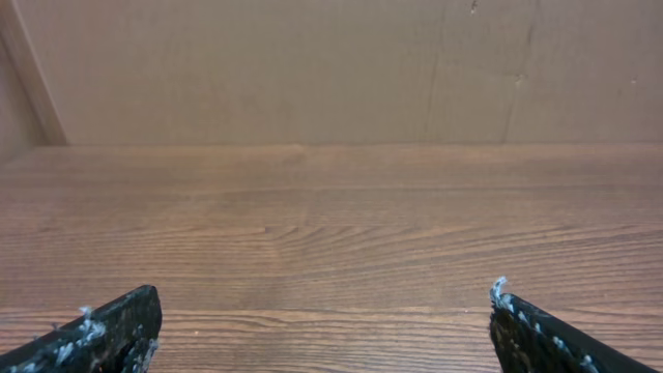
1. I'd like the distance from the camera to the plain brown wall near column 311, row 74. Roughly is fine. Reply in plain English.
The camera is 22 in from the plain brown wall near column 311, row 74.
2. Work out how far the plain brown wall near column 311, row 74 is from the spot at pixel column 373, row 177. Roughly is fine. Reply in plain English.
~8 in
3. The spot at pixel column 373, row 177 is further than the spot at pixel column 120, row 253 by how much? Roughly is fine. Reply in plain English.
6 in.
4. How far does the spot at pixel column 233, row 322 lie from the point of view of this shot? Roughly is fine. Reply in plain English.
It's about 11 in away.
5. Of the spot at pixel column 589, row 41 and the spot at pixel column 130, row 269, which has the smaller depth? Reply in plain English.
Should be the spot at pixel column 130, row 269.
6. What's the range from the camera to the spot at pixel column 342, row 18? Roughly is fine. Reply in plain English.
Depth: 21 in.
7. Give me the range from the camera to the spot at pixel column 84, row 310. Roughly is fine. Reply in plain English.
The spot at pixel column 84, row 310 sits about 12 in away.
